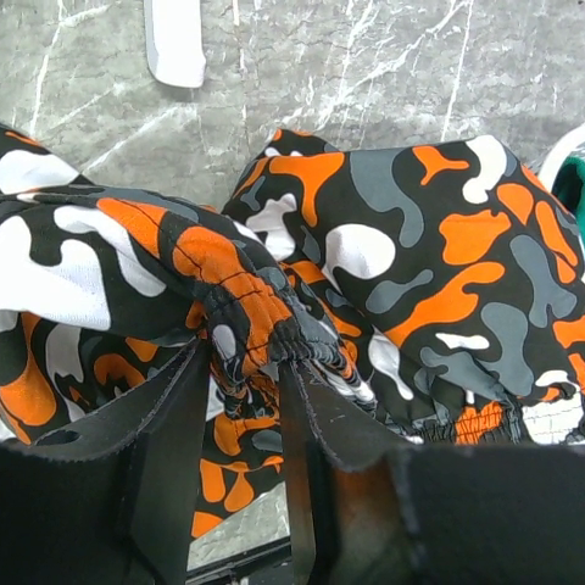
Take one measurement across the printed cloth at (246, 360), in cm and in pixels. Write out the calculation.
Actual size ≈ 23.5 cm
Edges: (239, 508), (257, 158)
Apparent size = √((257 − 239)² + (508 − 158)²) = 350 px
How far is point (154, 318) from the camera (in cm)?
16.4
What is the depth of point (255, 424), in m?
0.31
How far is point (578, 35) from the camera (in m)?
0.46
